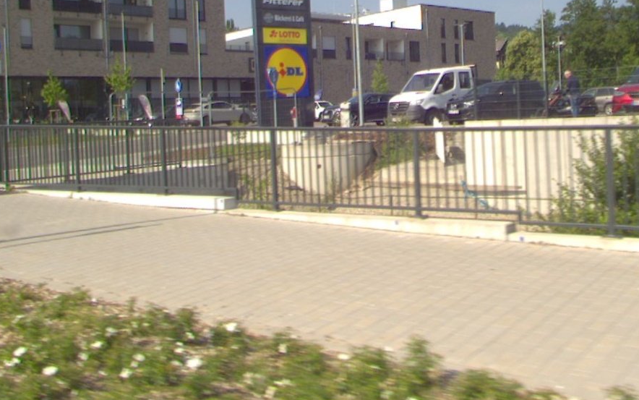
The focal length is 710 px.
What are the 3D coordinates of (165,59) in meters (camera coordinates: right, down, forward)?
(-14.17, -12.52, 65.90)

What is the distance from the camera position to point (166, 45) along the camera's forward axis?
65743mm

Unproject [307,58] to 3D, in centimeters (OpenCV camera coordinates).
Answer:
(-48, -557, 2877)

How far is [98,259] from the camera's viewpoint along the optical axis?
837 cm

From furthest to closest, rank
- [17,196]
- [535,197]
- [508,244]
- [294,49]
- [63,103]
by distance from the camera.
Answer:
[63,103] → [294,49] → [535,197] → [17,196] → [508,244]

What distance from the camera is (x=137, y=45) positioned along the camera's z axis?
63.9m

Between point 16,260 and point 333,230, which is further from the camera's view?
point 333,230

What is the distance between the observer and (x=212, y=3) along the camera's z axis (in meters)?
68.4

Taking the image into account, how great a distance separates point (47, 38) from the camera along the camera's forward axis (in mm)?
59210

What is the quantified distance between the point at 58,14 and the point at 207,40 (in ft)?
46.0

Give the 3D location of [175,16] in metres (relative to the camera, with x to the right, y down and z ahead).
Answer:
(-13.59, -16.74, 66.76)

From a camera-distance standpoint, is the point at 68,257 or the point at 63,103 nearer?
the point at 68,257

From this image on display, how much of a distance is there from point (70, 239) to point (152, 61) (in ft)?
191

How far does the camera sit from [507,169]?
1727 centimetres

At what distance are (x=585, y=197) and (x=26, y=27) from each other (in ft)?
181

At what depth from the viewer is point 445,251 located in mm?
8002

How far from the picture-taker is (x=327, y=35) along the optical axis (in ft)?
255

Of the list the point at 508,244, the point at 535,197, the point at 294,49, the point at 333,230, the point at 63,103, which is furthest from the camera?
the point at 63,103

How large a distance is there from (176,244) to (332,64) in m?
70.9

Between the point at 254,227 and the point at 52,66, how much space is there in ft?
181

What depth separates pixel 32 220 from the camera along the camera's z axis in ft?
36.8

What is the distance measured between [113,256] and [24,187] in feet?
27.7

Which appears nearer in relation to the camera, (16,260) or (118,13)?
(16,260)
